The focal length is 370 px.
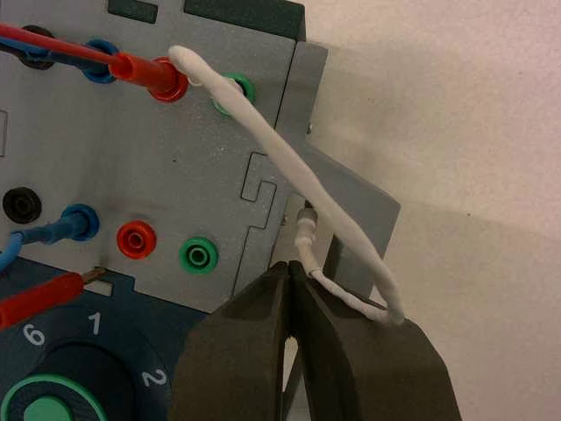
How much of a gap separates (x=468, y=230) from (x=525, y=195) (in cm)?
2.4

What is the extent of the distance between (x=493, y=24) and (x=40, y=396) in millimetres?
209

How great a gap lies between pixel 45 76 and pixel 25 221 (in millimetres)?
53

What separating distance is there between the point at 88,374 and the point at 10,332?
0.04m

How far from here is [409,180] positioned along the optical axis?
145mm

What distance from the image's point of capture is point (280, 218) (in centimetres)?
12.8

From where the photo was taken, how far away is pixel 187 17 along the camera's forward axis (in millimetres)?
116

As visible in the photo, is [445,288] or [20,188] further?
[445,288]

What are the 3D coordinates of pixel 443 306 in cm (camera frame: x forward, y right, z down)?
(15.6, 6.7, 4.0)

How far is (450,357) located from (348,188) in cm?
9.2

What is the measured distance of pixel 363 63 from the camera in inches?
5.46

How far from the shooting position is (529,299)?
15.3 centimetres

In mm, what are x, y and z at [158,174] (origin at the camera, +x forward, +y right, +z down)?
(127, -42, -13)

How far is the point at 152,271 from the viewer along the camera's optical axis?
0.445 feet

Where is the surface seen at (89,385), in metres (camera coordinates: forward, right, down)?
(0.129, -0.068, 0.063)

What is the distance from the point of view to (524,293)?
0.15 metres

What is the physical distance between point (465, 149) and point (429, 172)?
15 mm

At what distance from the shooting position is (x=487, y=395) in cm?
16.2

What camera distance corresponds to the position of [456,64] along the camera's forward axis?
138 mm

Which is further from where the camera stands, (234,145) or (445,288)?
(445,288)
